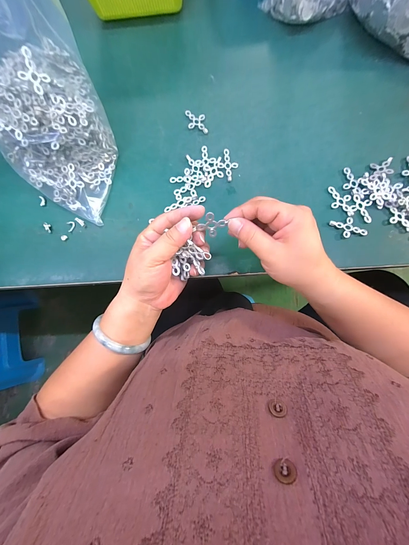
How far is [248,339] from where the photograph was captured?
0.237 meters

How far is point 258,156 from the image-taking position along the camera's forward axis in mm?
326

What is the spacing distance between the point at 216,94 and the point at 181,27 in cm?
14.7

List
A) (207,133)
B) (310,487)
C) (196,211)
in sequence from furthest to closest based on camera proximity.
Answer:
(207,133)
(196,211)
(310,487)

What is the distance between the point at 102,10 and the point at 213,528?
627 millimetres

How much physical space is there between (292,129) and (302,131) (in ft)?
0.046

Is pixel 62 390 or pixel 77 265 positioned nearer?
pixel 62 390

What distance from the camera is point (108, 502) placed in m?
0.124

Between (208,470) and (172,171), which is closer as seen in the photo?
(208,470)

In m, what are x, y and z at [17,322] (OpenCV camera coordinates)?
(-0.759, 0.205, 0.900)

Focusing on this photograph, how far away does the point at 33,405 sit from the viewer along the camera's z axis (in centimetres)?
23.8

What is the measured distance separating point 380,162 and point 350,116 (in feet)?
0.275

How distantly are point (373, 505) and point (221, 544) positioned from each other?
8.1 centimetres

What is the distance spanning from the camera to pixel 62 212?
12.70 inches

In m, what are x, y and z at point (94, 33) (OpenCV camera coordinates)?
(-0.186, -0.404, 0.375)

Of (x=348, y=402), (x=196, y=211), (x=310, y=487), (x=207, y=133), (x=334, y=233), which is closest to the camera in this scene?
(x=310, y=487)

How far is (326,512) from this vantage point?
0.378ft

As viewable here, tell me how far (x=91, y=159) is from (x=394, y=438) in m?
0.416

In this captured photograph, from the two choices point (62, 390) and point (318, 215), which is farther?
point (318, 215)

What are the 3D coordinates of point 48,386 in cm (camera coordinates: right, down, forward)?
(-17.8, 13.0, 25.2)

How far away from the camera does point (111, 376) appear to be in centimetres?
24.6

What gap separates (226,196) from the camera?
31.9 centimetres

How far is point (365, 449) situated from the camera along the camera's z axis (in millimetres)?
133
